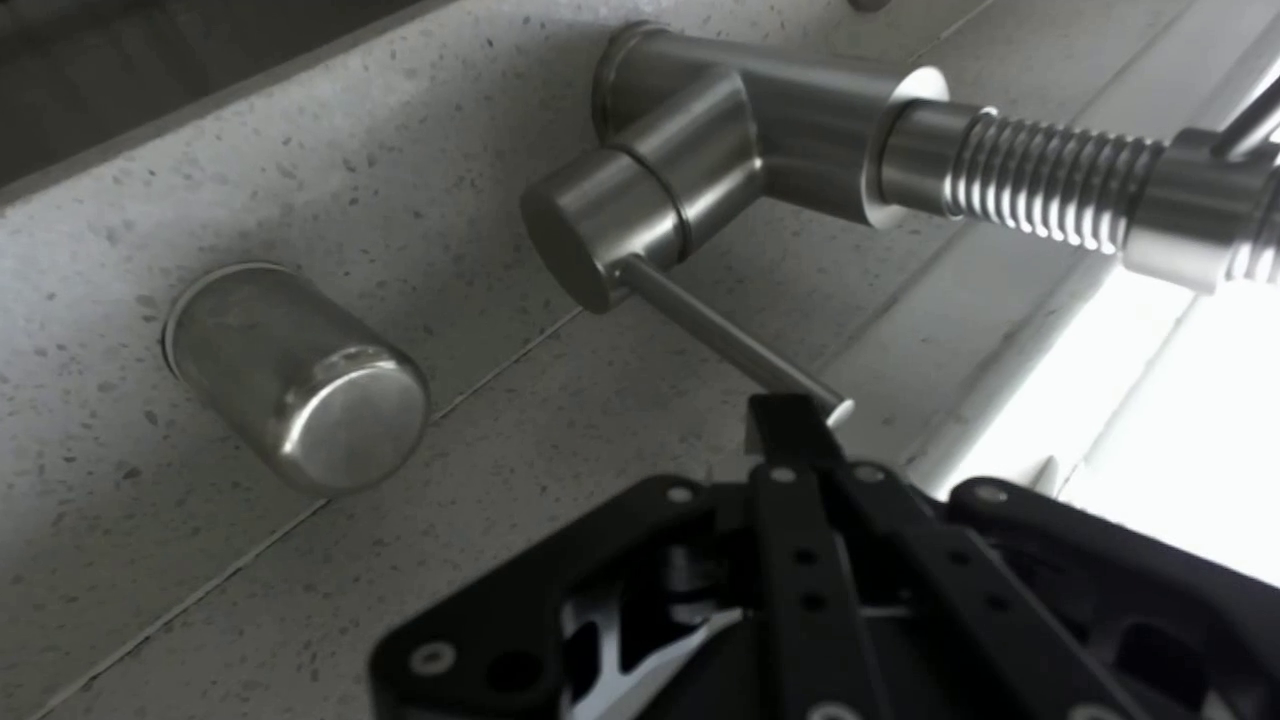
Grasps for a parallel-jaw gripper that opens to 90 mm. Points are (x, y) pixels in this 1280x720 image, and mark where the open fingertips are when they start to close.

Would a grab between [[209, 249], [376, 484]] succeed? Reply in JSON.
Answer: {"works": true}

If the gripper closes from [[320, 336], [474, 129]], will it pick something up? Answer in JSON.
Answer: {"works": false, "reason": "finger_hits_object"}

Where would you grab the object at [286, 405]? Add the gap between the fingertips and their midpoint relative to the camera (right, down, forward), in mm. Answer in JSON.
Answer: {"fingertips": [[202, 464], [394, 297]], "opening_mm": 64, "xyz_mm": [-91, 4, 196]}

